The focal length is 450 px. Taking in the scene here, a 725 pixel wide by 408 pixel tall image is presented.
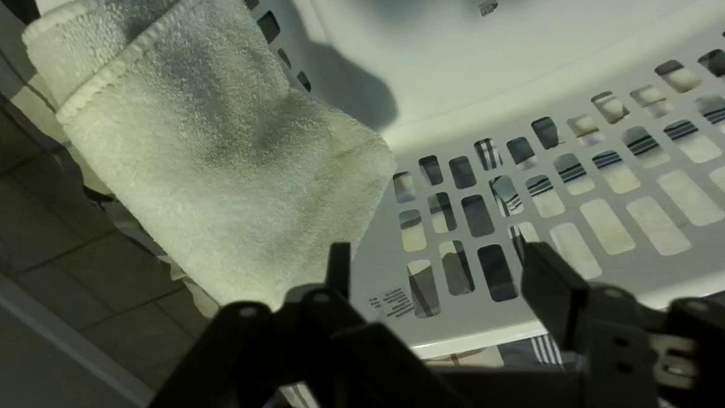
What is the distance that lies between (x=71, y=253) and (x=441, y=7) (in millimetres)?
1623

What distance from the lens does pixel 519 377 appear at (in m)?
0.094

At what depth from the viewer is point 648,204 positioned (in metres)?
0.402

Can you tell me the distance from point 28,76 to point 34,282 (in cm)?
147.6

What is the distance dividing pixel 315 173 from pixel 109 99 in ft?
0.470

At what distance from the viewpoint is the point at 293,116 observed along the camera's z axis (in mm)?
332

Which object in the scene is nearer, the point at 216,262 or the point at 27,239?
the point at 216,262

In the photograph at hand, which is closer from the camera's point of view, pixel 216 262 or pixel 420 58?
pixel 216 262

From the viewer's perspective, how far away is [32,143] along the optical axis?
1.321 metres

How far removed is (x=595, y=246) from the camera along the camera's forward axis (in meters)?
0.385

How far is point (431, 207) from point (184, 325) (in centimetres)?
165.9

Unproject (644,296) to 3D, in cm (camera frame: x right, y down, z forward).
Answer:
(21.8, 7.2, 35.0)

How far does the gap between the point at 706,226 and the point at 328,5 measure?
381 millimetres

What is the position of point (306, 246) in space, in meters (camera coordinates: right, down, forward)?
(-0.039, 0.030, 0.312)

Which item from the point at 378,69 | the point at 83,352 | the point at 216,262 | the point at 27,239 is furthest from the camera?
the point at 83,352

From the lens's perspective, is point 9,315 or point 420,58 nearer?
point 420,58

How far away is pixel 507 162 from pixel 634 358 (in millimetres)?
410

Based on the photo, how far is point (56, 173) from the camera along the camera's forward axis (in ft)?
4.545

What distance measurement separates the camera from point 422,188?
48.9 cm

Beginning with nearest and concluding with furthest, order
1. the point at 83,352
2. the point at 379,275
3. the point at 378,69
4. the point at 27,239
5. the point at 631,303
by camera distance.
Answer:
the point at 631,303
the point at 379,275
the point at 378,69
the point at 27,239
the point at 83,352

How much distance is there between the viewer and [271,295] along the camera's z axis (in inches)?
11.68

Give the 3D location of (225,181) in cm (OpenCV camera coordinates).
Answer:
(-8.5, -1.4, 28.0)

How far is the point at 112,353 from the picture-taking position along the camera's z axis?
193.0cm
